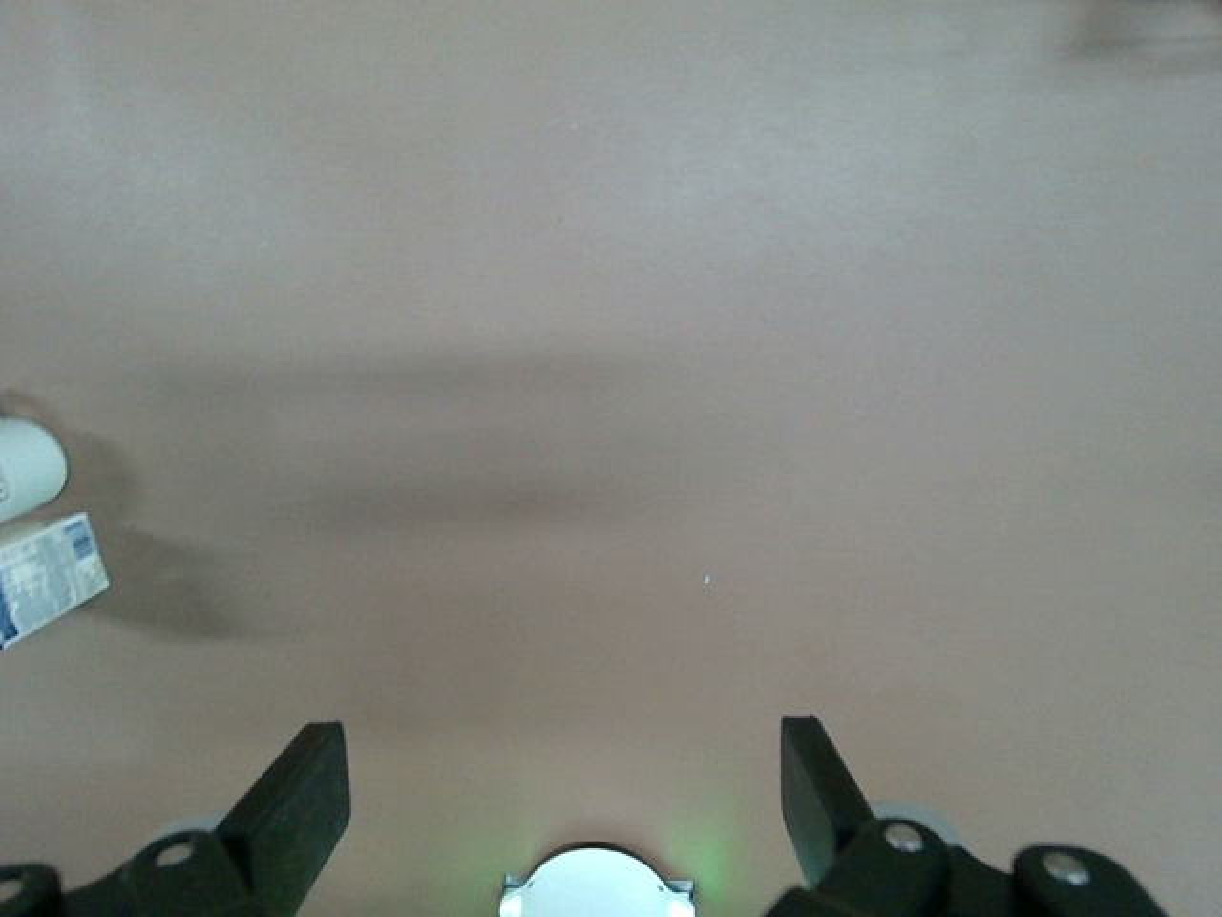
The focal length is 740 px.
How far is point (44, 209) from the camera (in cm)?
57.2
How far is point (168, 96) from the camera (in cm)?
54.4
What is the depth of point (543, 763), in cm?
69.0
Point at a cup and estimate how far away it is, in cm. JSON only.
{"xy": [23, 465], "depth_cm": 58.1}
